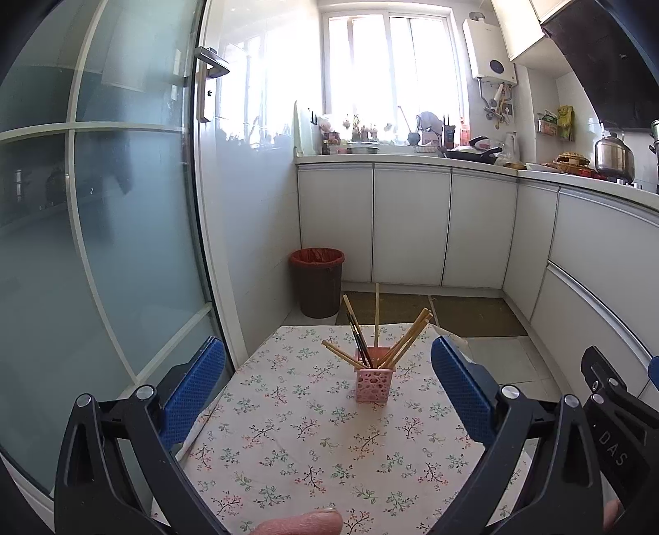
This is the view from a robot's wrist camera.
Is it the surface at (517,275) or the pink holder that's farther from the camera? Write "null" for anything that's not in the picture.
the surface at (517,275)
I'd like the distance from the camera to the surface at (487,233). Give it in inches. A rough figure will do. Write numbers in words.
forty-six inches
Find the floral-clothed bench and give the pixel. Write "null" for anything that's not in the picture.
(313,444)
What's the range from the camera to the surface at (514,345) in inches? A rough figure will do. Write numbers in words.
thirty-six inches
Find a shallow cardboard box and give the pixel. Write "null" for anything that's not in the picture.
null
